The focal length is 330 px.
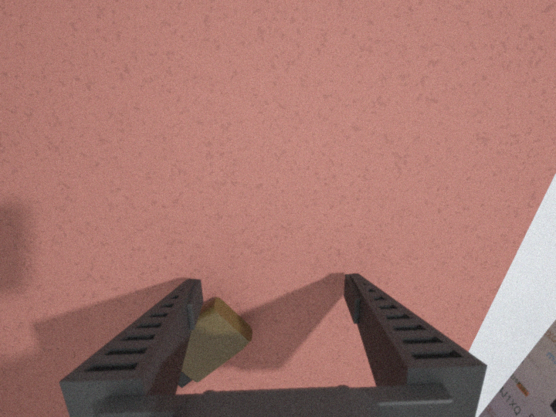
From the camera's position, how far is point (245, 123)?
14.3cm

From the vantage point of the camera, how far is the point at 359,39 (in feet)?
0.437

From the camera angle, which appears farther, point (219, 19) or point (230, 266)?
point (230, 266)

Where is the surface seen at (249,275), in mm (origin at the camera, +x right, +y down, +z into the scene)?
(-14, 33, 166)

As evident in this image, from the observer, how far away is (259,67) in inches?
5.35

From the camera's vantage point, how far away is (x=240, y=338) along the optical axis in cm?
16.3

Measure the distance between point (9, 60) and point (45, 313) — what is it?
120 mm

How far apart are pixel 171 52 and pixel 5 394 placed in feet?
0.678

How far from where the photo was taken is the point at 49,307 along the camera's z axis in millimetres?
170

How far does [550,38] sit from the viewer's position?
13.4 cm

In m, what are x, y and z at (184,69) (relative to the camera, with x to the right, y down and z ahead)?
(-0.038, -0.057, 0.136)

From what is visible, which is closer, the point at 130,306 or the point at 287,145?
the point at 287,145

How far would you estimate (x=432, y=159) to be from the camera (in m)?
0.148

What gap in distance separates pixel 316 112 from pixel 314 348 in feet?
0.401

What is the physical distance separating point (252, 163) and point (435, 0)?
0.315 feet

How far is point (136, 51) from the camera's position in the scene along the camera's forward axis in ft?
0.438
